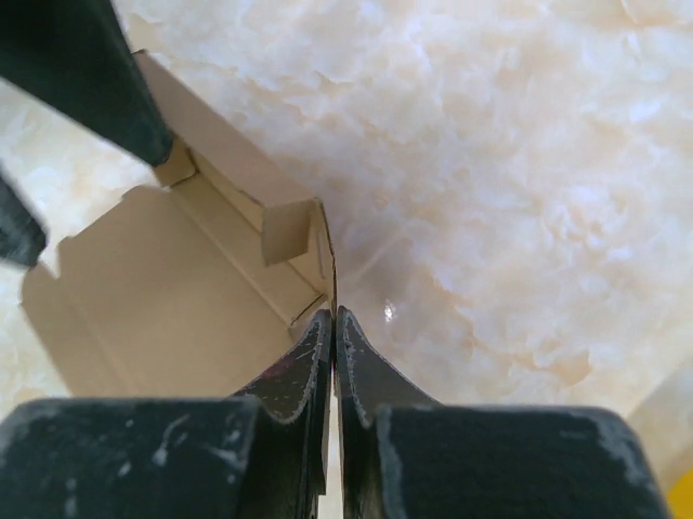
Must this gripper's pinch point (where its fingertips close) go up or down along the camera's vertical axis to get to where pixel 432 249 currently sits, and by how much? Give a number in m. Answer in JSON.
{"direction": "up", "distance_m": 0.028}

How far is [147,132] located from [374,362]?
122mm

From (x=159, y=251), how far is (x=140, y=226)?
2.2cm

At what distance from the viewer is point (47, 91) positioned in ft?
0.497

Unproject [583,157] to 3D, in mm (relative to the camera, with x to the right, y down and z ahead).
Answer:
(131, -59, 233)

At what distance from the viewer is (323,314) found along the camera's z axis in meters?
0.140

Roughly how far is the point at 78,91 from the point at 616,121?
0.261 m

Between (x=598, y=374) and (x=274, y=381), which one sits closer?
(x=274, y=381)

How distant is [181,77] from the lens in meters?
0.288

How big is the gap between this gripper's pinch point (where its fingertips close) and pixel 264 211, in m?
0.046

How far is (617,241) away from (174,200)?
0.256 m

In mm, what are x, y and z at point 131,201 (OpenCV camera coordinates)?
(-136, -39, 266)

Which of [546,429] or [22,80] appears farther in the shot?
[22,80]

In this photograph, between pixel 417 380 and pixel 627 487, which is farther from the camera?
pixel 417 380

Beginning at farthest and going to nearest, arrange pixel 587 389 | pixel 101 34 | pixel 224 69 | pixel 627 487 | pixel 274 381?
1. pixel 224 69
2. pixel 587 389
3. pixel 101 34
4. pixel 274 381
5. pixel 627 487

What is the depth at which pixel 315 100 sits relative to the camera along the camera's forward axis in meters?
0.267

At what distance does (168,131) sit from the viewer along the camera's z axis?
16.1 centimetres

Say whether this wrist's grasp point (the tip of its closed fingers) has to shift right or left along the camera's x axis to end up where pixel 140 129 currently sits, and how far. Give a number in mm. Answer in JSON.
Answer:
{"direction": "left", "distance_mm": 73}

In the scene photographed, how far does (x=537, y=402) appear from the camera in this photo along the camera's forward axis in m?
0.215

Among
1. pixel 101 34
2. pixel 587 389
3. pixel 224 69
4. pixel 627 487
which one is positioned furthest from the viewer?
pixel 224 69

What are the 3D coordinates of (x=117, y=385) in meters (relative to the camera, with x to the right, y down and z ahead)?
(-0.123, 0.066, 0.226)

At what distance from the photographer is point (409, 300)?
235mm

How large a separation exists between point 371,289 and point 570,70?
6.73 inches

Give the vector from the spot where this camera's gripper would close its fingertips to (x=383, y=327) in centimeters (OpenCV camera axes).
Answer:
(2.4, 1.5, 8.6)

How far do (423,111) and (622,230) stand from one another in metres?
0.128

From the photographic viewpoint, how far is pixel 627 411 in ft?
0.681

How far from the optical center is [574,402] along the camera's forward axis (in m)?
0.213
